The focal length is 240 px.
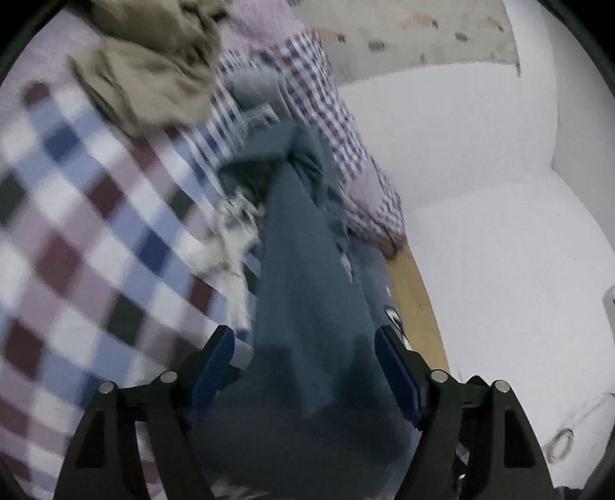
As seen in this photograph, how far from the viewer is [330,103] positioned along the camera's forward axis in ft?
2.346

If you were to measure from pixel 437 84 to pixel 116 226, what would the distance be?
5.306 ft

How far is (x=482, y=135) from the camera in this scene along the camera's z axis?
3.726 feet

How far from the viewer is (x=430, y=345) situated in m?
1.084

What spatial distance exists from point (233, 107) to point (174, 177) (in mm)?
299

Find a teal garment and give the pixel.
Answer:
(308, 277)

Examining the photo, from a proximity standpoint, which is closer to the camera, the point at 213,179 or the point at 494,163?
the point at 213,179

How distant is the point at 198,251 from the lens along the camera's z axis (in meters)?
0.165

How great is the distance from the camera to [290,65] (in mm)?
555

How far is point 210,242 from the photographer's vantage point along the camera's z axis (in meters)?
0.178

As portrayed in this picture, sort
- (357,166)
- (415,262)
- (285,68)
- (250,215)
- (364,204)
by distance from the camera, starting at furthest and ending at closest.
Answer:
(415,262) → (364,204) → (357,166) → (285,68) → (250,215)

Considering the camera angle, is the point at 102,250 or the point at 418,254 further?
the point at 418,254

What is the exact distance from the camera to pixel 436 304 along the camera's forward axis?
4.005 feet

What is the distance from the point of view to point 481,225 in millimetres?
1353

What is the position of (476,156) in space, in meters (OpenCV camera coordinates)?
(1.308, -0.830, 1.279)

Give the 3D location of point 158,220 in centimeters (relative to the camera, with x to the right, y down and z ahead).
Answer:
(-9.5, -3.0, 13.4)

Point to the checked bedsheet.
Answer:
(77,239)

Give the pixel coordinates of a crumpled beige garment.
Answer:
(154, 65)

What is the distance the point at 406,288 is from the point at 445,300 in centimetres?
25.9

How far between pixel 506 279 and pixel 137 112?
170.0 centimetres
